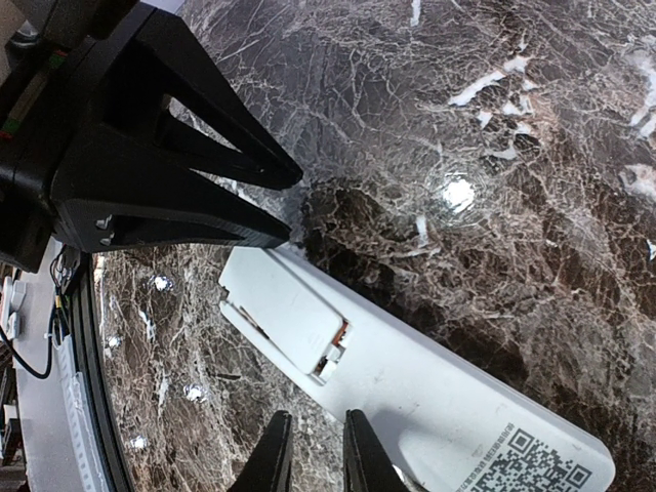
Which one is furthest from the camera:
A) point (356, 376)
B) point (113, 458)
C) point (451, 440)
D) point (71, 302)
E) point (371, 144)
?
point (71, 302)

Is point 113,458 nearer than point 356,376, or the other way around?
point 356,376

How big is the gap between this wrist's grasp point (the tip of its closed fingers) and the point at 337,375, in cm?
1.7

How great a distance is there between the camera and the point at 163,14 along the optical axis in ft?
0.28

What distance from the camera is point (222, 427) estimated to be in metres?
0.15

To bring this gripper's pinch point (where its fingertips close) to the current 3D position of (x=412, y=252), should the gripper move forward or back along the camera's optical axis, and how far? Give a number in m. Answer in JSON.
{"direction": "forward", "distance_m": 0.029}

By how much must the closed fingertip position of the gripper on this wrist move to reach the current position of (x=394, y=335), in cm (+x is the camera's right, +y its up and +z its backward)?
(2.1, 2.6, -0.4)

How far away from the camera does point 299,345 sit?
114mm

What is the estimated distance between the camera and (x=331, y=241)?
0.14 meters

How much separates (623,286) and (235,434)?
16.9 centimetres

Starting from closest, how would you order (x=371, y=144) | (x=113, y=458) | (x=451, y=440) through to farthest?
(x=451, y=440) → (x=371, y=144) → (x=113, y=458)

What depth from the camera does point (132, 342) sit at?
0.22 m

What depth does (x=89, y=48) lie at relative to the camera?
2.81 inches

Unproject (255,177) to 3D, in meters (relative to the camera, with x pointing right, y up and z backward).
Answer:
(-0.025, 0.027, -0.136)

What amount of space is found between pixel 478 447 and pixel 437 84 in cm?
13.2

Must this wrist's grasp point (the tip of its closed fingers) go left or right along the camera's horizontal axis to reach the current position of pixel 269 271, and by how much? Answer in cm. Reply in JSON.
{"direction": "left", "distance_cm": 1.9}

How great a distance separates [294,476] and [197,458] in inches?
5.32

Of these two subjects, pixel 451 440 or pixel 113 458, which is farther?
pixel 113 458

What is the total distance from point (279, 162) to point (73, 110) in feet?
0.24

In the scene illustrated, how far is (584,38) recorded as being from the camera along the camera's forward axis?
9.5cm

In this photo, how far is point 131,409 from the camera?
20.8 centimetres

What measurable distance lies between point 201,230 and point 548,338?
122 millimetres

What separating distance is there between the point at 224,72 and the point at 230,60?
0.01m

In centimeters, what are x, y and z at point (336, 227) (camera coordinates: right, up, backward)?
(0.8, 0.8, -14.3)

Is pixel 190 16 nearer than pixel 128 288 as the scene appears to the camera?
No

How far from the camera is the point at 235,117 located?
0.11 m

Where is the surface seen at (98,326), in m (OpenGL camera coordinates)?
(-0.193, -0.070, -0.263)
